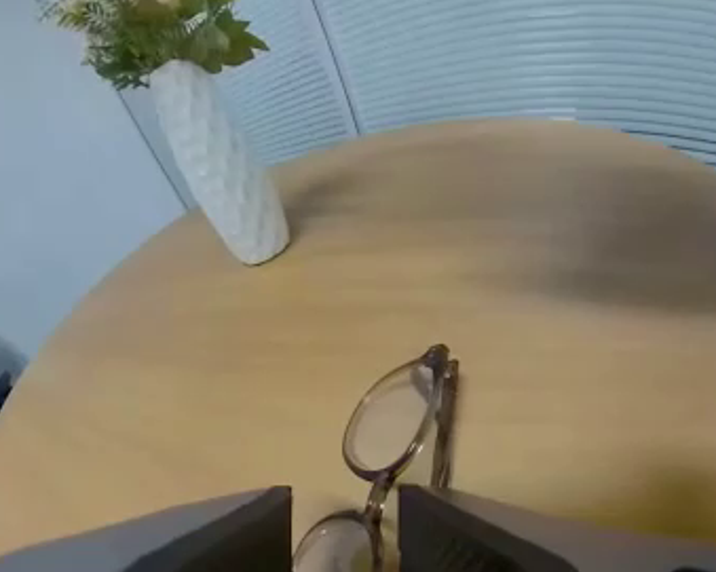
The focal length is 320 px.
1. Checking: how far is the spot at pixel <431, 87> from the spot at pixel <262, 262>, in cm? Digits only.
63
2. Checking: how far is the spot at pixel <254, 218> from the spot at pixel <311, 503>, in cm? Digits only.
25
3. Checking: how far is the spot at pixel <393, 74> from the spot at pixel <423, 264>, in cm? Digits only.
68
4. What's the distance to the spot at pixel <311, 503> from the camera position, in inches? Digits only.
5
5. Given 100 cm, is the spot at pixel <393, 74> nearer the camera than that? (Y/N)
Y
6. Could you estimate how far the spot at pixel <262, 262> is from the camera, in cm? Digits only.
32
